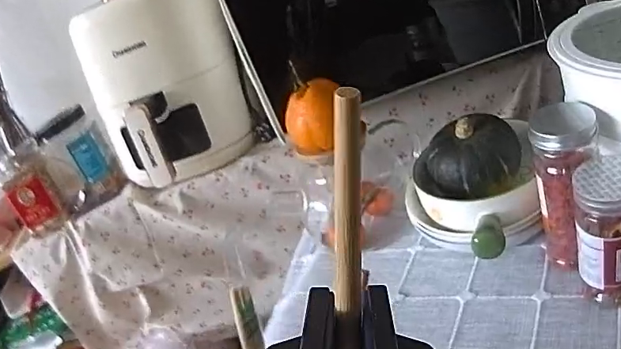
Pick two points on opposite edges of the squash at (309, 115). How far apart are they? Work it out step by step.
True span ≈ 7.7 cm
Endpoints: (306, 154), (313, 79)
Apparent span = √((313 − 306)² + (154 − 79)²) = 75 px
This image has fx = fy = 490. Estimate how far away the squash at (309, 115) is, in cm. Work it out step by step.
Depth = focal length × true span / apparent span = 490 × 7.7 / 75 = 50.3 cm
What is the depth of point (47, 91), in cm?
84.8
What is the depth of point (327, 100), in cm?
48.0
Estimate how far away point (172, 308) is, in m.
0.719
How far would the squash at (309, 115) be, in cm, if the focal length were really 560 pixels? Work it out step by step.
Depth = focal length × true span / apparent span = 560 × 7.7 / 75 = 57.5 cm
